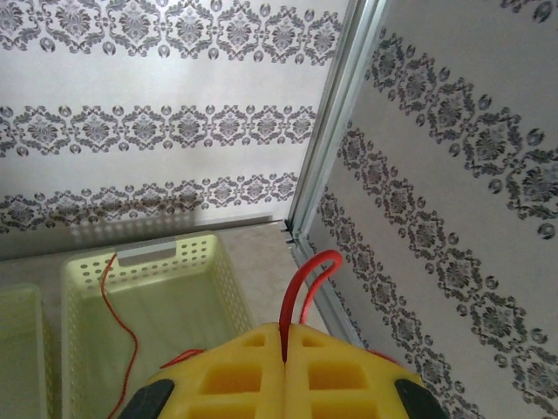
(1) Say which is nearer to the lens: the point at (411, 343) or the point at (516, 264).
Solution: the point at (516, 264)
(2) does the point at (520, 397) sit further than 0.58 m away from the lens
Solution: no
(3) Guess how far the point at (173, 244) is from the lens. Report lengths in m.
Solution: approx. 0.495 m
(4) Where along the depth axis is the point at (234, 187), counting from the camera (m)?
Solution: approx. 0.604 m
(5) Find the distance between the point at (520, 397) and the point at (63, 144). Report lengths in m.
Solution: approx. 0.596 m
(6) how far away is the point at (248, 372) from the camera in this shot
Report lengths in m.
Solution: approx. 0.071 m
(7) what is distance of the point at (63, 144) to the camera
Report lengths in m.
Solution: approx. 0.443 m
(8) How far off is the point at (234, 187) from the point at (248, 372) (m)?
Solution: approx. 0.544 m
